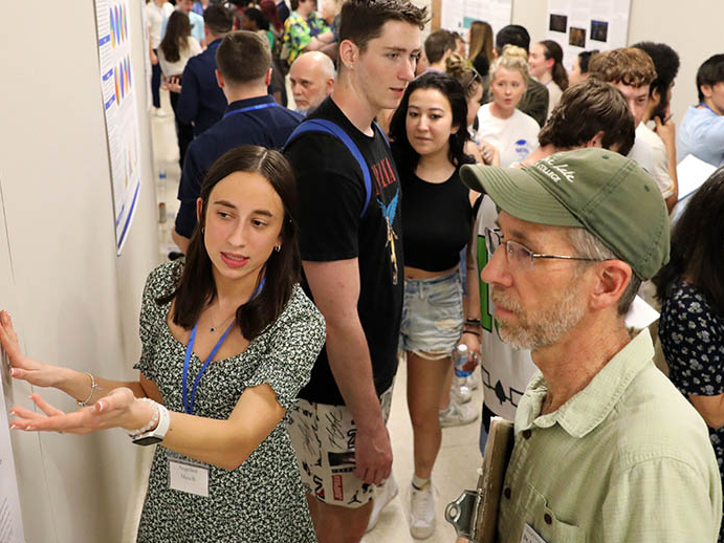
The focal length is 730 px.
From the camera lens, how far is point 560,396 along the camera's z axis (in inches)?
50.6

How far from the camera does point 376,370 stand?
2319 millimetres

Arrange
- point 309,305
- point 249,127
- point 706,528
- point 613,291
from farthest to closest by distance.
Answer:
point 249,127, point 309,305, point 613,291, point 706,528

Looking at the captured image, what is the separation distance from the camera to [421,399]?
10.2ft

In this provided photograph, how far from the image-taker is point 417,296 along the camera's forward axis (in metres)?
2.96

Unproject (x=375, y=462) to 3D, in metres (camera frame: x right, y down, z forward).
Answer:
(0.04, 0.58, 2.22)

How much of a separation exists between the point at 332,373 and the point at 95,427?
1048mm

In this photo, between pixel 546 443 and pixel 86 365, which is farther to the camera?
pixel 86 365

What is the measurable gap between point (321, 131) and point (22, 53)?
2.44ft

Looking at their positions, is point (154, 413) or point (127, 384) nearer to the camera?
point (154, 413)

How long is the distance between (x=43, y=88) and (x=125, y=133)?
148 cm

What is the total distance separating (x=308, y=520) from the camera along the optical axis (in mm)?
1949

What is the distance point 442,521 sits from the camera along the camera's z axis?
10.7 ft

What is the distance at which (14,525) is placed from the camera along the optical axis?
1324 mm

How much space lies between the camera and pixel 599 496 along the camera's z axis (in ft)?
3.68

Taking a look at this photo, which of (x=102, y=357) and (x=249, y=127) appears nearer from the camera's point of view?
(x=102, y=357)

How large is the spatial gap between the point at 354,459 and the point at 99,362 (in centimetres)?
86

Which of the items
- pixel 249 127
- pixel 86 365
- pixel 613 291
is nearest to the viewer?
pixel 613 291

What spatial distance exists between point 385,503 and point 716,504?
6.78 ft

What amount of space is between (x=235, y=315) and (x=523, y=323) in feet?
2.40

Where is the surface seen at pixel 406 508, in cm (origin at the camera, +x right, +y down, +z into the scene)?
(20, 108, 332)

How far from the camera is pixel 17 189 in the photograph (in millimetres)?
1516

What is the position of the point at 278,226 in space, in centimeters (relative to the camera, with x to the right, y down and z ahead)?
(-19, -10, 173)
